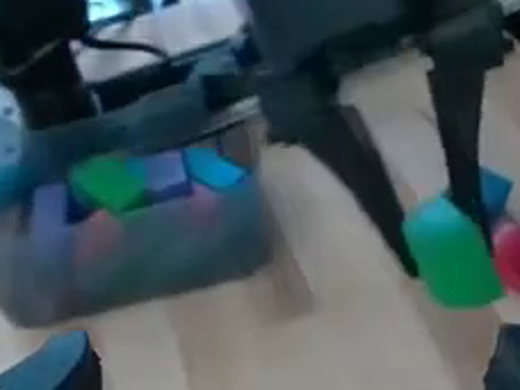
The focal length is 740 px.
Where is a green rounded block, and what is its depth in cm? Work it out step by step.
Position in the image: (441, 233)
Endpoints: (430, 201), (471, 307)
Size in pixels = √((471 − 430)² + (307 − 201)²) = 114 px
Real size ≈ 4.1 cm
Distance = focal length × real size ÷ size in pixels = 740 × 4.1 ÷ 114 = 26.6 cm
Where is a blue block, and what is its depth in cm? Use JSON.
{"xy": [213, 172], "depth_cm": 49.4}
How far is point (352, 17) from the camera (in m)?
0.238
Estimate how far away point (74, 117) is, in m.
0.553
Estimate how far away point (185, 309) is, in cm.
46.2
